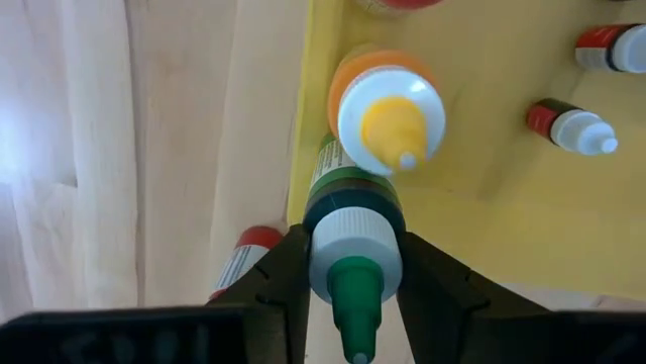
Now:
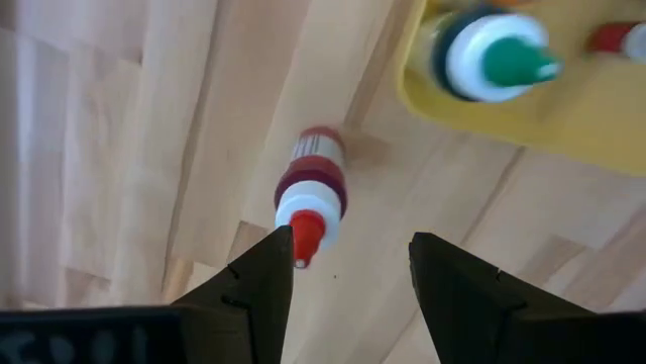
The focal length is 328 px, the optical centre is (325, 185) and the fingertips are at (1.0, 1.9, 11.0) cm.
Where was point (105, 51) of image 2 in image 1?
[42, 178]
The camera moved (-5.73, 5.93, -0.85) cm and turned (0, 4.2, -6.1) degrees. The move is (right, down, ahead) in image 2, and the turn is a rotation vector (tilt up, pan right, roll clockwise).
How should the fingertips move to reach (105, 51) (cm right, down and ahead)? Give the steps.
In image 1: (42, 178)
Lens distortion: small
Corrected for the turn = (42, 178) rotated by (0, -4.2, 6.1) degrees = (0, 144)
Parallax in x = 0 − 105 = -105 px
Pixels from centre = 0 − 325 = -325 px
Depth = (focal length × move right − pixels from centre × move ahead) ÷ parallax = (328 × (-5.73) − (-325) × (-0.85)) ÷ (-105) = (-1879.44 − 276.25) ÷ (-105) = -2155.69 ÷ (-105) = 20.5 cm
Right of the camera ≈ -13.9 cm
Down from the camera ≈ -8.6 cm
Offset = (right, down, depth) − fingertips = (-13.9, -8.6, 20.5) − (1.0, 1.9, 11.0) = (-14.9, -10.5, 9.5) cm
Between the fingers? no
